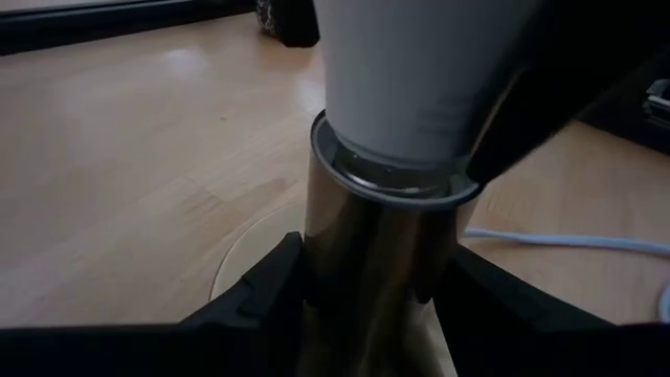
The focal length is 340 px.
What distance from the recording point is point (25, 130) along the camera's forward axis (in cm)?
17.3

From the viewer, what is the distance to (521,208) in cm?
19.3

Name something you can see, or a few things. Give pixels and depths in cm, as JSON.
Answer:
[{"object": "metal socket", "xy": [377, 263], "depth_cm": 7.3}, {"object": "desk", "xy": [127, 178], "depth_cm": 15.7}, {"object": "lightbulb", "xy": [419, 84], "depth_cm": 5.1}]

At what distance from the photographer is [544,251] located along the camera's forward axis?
169 millimetres

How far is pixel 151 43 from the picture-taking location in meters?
0.280

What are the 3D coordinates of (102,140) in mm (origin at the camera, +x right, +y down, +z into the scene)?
(-122, -26, 174)

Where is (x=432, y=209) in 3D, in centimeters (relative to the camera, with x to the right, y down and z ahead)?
(1.8, 0.3, 6.3)

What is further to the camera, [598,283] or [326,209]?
[598,283]

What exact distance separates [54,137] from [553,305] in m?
0.220

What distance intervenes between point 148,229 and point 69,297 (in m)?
0.034

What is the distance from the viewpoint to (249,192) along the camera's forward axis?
166 mm

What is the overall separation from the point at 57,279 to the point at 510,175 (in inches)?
9.36

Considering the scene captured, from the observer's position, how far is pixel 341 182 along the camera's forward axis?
0.065 meters

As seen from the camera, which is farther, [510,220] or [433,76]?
[510,220]

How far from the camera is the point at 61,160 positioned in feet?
0.524

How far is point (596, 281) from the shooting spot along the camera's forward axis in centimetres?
15.9

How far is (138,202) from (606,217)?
0.254 metres

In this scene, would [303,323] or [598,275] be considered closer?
[303,323]
